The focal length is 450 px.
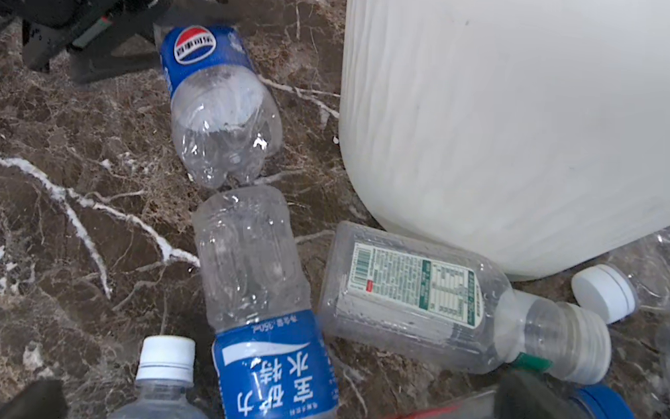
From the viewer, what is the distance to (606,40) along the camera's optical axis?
0.131 metres

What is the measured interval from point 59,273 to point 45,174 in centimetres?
8.0

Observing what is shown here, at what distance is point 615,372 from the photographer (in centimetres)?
32.3

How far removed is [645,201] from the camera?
0.654ft

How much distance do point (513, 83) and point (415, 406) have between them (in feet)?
0.680

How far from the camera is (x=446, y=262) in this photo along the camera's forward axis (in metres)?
0.274

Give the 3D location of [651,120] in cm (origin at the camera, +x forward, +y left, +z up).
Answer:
(15.1, -9.9, 2.8)

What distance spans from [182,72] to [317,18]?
8.93 inches

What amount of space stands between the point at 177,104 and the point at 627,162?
20.0 centimetres

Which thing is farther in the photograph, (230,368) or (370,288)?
(370,288)

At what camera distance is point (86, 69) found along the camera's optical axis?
23.6 cm

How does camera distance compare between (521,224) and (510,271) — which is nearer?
(521,224)

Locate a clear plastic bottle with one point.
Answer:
[217, 97]

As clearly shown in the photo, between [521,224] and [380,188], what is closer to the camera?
[521,224]

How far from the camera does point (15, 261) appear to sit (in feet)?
0.984

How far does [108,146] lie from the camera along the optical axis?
1.119 feet

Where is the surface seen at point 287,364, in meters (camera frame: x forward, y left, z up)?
(0.229, 0.025, -0.069)

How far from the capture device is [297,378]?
0.748 ft
